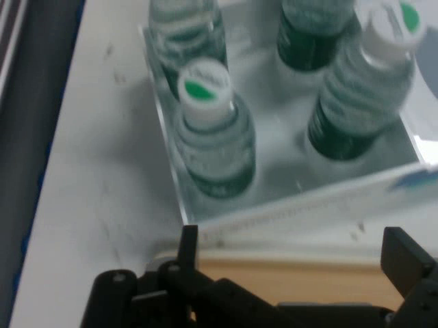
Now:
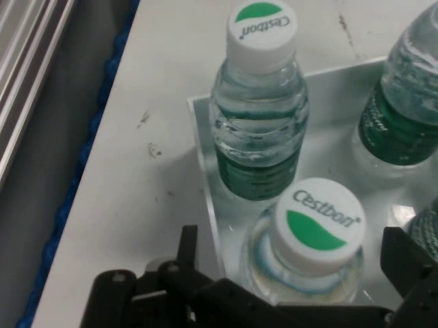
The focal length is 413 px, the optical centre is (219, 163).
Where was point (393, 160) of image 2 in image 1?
[302, 69]
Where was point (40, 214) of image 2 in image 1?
[31, 148]
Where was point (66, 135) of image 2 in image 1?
[47, 78]
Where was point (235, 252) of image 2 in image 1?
hidden
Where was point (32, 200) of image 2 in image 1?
[23, 135]
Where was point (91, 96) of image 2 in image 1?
[66, 43]
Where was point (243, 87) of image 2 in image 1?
[166, 8]
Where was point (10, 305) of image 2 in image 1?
[14, 222]
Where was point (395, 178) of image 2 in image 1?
[310, 86]
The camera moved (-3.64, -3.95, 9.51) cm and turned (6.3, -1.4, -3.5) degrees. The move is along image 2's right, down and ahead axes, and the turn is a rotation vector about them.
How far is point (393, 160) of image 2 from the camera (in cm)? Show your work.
In image 1: (302, 69)
Lens distortion: small
With the camera's turn undone = (302, 69) rotated by (-6.3, 1.4, 3.5) degrees = (315, 121)
Parallax in x = 315 − 393 = -78 px
Pixels from centre = 315 − 219 = 96 px
Depth = (focal length × move right − pixels from centre × move ahead) ÷ parallax = (413 × (-3.64) − 96 × 9.51) ÷ (-78) = (-1503.32 − 912.96) ÷ (-78) = -2416.28 ÷ (-78) = 31.0 cm
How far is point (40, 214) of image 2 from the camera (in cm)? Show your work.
In image 1: (31, 148)
Lens distortion: small
With the camera's turn undone = (31, 148) rotated by (-6.3, 1.4, 3.5) degrees = (43, 182)
Parallax in y = 182 − 214 = -32 px
Pixels from centre = 182 − 163 = 19 px
Depth = (focal length × move down − pixels from centre × move ahead) ÷ parallax = (413 × (-3.95) − 19 × 9.51) ÷ (-32) = (-1631.35 − 180.69) ÷ (-32) = -1812.04 ÷ (-32) = 56.6 cm
